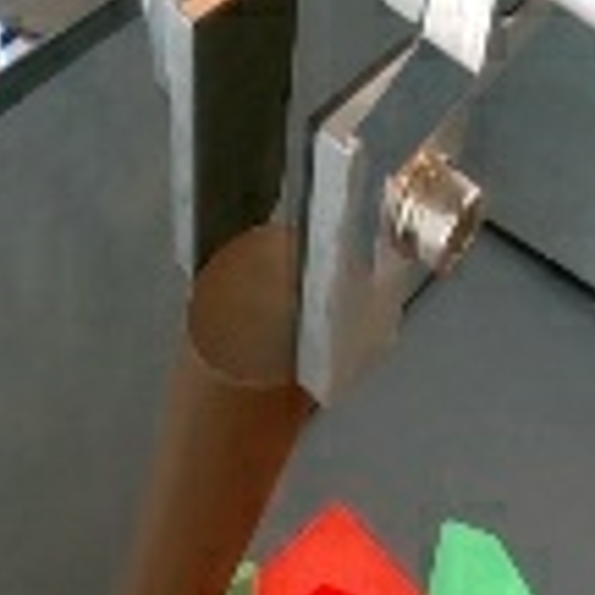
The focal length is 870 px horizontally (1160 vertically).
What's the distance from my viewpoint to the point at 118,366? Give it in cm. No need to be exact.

~48 centimetres

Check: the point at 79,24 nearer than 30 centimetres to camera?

No

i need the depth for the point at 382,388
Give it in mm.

~580 millimetres

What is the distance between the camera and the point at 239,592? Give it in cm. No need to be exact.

~32 centimetres

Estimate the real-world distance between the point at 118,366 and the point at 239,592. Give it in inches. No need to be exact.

~7 inches

